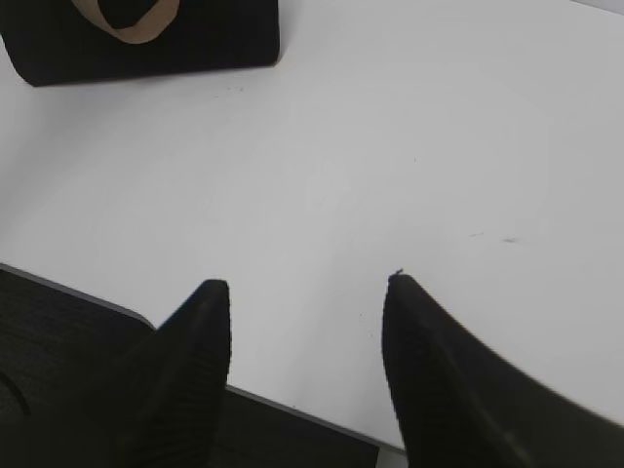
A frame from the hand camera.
### Straight-line distance, the surface at [51, 54] to the surface at [604, 106]? I need it in centimeters. Round it. Say it as you would aloud.
Fifty-one centimetres.

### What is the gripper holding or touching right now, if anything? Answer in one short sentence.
The gripper isn't holding anything.

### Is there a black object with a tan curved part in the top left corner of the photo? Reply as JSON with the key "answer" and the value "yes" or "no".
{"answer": "yes"}

### Straight-line distance, the spot at [147, 40] to the surface at [378, 204]? I need it in centimeters. Round it. Say it as you would aloud.
Twenty-four centimetres.

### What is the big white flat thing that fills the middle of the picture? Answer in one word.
Table

### Please verify whether the lens is less than 20 centimetres from the surface at [253, 199].
No.

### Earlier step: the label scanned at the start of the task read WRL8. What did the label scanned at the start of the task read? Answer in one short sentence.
The label read WRL8.

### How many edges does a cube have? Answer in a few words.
Twelve edges

### What depth would a depth sensor at the camera report for the surface at [378, 204]? I need it in centimeters. Round it. Say it as you would aloud.
Thirty-eight centimetres.

